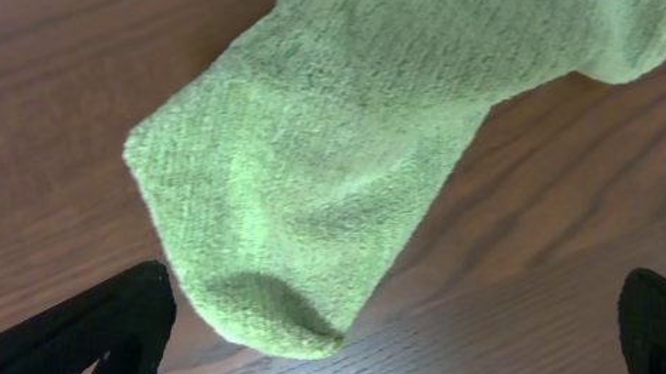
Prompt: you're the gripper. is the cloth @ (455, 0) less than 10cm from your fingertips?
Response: no

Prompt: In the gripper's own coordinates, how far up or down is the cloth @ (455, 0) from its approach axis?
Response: up 4.1cm

